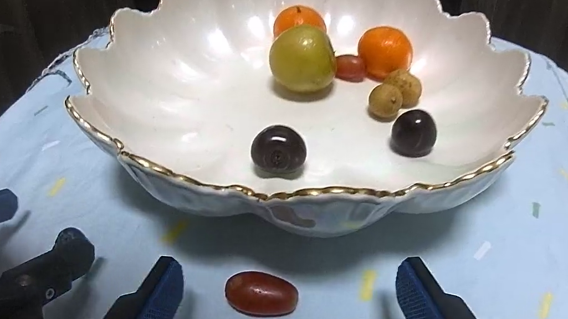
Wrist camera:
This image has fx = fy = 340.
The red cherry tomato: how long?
1.2 inches.
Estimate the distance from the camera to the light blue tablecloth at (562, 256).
5.5 inches.
